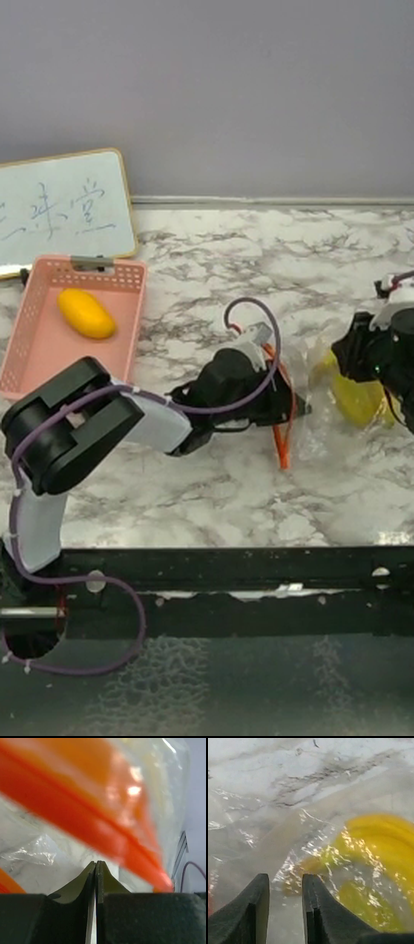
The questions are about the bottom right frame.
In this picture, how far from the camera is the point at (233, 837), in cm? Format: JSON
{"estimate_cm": 29.5}
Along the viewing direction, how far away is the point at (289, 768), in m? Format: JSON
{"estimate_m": 0.323}
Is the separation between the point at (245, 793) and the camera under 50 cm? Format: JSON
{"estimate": true}
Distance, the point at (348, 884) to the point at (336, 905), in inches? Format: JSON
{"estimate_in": 6.9}
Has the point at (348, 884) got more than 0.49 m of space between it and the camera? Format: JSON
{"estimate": false}
